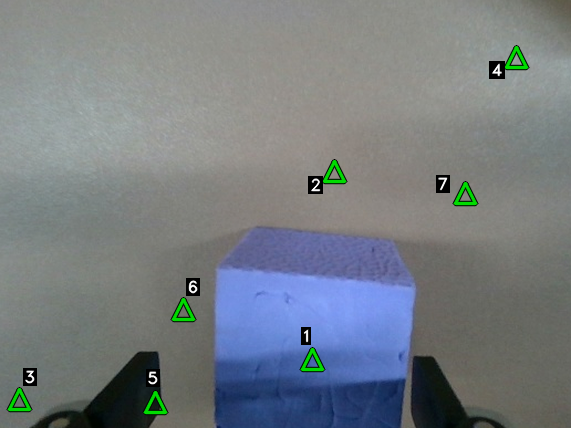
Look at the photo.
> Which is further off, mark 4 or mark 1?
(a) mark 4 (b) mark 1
a
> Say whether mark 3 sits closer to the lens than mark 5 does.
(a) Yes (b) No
b
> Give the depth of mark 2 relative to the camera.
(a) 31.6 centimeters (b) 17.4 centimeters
b
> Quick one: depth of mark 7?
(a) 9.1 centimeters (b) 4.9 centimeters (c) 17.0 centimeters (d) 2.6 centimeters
c
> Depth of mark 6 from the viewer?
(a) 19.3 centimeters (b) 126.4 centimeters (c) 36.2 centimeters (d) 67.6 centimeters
a
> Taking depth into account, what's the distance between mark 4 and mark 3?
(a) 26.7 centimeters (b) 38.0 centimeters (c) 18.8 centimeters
a
